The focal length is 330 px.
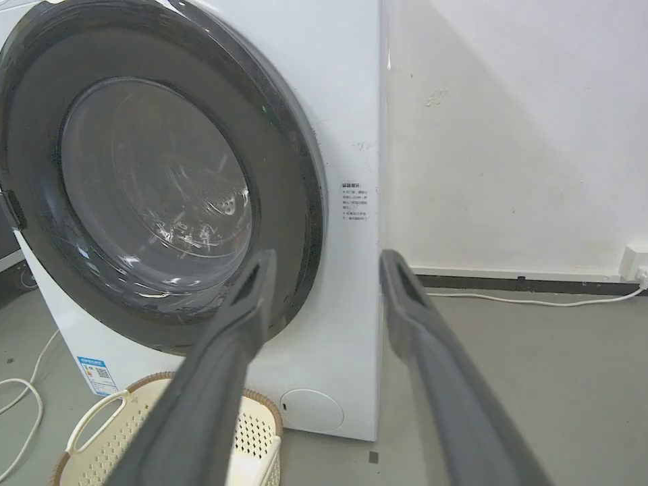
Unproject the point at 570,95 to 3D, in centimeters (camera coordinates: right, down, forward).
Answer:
(57.1, -34.3, 75.4)

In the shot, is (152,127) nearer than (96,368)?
Yes

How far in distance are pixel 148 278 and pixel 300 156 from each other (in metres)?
0.349

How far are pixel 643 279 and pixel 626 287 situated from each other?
0.196ft

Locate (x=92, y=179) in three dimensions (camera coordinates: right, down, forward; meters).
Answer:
(-0.351, -0.096, 0.491)

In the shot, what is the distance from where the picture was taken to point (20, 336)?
0.957 m

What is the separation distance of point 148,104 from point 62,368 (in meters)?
0.786

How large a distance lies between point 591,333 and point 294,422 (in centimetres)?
75.3

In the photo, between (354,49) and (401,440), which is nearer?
(354,49)

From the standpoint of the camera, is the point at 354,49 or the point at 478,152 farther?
the point at 478,152

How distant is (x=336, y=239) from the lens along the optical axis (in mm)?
418

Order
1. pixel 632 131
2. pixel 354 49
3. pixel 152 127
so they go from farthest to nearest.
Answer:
pixel 632 131 → pixel 152 127 → pixel 354 49

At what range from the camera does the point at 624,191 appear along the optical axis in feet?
2.677

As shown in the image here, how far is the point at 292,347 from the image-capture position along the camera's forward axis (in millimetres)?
517

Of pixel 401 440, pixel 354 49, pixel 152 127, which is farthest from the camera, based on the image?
pixel 401 440

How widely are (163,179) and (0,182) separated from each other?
0.238 meters

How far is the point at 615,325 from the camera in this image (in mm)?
826

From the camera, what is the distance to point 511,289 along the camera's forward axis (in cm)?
96.5

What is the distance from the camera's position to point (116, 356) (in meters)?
0.624

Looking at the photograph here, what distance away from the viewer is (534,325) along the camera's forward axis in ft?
2.804

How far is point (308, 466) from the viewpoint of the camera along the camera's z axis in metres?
0.580

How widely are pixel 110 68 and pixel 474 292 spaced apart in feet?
3.234

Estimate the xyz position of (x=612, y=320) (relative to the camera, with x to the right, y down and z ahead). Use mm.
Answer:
(745, 202, 840)
